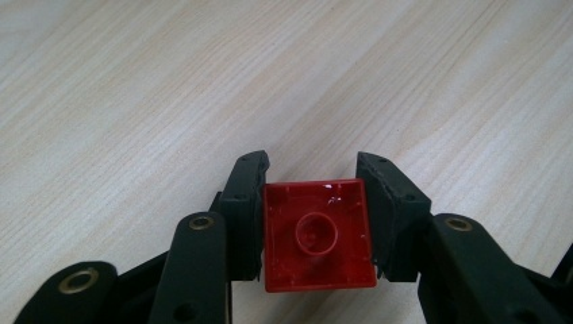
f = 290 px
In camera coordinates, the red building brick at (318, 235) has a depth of 0.09 m.
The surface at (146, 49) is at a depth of 0.14 m.
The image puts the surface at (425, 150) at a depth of 0.12 m.
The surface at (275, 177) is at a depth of 0.12 m.
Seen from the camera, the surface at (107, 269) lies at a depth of 0.06 m.
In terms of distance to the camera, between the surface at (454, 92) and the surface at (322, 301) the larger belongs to the surface at (454, 92).
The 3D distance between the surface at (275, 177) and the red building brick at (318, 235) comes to 0.04 m.
